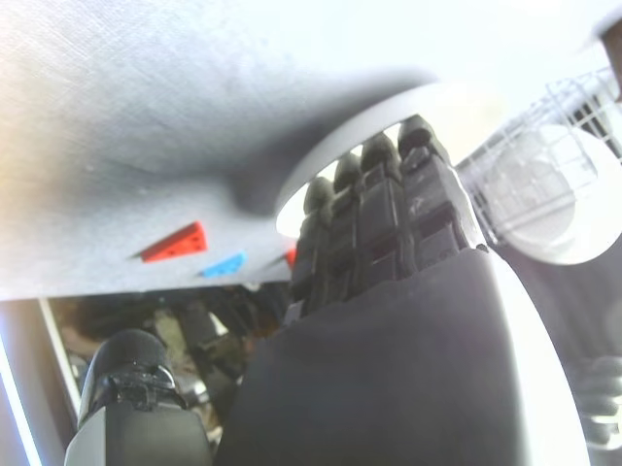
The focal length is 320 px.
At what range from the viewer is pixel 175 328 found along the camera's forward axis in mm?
2199

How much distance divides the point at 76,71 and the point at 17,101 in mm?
19

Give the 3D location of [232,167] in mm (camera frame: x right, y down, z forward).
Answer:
(-59, -48, 188)

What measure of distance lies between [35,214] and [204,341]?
2363mm

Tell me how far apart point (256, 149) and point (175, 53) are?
0.259ft

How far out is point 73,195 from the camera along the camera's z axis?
14.2 cm

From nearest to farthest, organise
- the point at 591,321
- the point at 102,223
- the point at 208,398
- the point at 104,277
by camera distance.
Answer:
the point at 102,223 < the point at 104,277 < the point at 591,321 < the point at 208,398

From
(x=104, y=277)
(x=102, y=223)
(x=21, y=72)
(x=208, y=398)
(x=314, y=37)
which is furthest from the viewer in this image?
(x=208, y=398)

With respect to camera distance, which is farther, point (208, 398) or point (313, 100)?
point (208, 398)

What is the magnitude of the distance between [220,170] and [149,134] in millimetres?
54

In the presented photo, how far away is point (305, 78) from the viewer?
14.5cm

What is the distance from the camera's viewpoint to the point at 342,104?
0.590 ft

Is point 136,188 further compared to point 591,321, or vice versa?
point 591,321

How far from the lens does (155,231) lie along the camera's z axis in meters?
0.219

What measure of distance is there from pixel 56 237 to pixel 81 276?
0.074 m

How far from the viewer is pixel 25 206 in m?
0.133

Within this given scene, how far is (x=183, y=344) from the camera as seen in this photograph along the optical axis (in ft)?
7.276

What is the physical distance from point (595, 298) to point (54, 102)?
3.667 ft

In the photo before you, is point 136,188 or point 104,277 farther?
point 104,277

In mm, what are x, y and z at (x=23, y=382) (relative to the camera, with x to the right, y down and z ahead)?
(-401, 175, 402)

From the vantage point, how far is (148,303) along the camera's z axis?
1481 millimetres

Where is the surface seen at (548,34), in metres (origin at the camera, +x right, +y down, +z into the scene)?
(0.150, -0.149, 0.217)

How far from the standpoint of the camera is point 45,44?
0.081 metres
